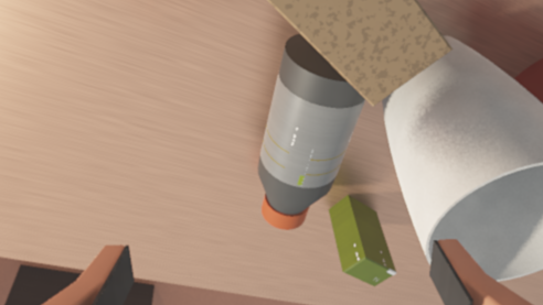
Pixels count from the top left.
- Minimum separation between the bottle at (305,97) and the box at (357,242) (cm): 3.2
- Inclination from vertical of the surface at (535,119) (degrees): 2
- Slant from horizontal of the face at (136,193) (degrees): 0
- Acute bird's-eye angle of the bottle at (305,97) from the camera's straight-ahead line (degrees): 16
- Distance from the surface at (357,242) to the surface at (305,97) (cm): 12.7
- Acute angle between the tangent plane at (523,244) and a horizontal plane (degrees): 89
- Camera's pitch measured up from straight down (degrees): 42
